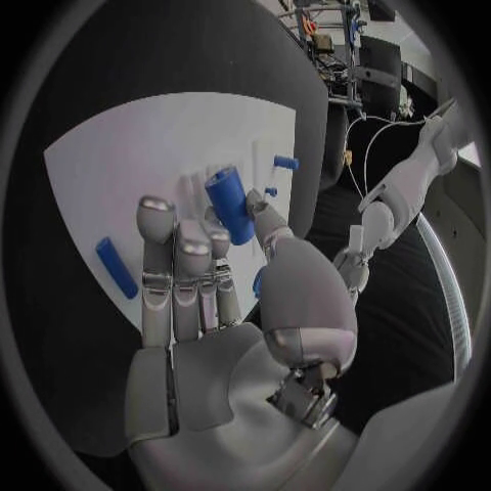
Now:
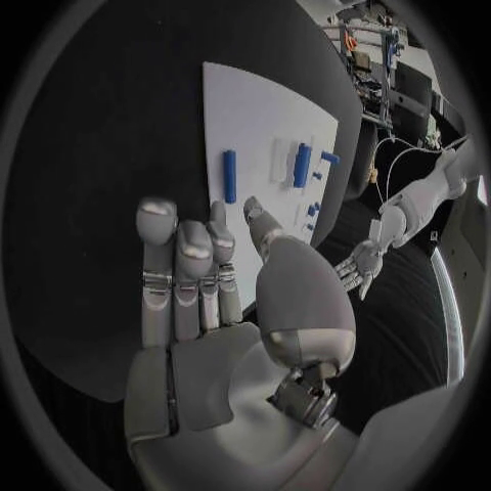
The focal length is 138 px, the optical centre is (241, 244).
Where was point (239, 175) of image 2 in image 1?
[138, 252]
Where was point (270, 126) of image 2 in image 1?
[167, 161]
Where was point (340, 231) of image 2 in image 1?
[321, 221]
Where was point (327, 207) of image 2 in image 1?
[299, 211]
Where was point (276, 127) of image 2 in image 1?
[180, 157]
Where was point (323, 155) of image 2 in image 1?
[278, 162]
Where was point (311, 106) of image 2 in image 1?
[245, 101]
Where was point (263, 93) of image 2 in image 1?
[141, 120]
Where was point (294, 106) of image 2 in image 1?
[209, 112]
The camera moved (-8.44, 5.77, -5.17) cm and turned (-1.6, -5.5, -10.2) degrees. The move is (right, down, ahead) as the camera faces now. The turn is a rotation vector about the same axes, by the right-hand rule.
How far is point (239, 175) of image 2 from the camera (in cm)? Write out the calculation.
Match in image 1: (138, 252)
Lens distortion: too large to triangulate
Depth by eye: about 16.9 cm
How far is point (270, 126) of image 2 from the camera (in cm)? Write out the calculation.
Match in image 1: (167, 161)
Lens distortion: too large to triangulate
Depth by eye: about 16.0 cm
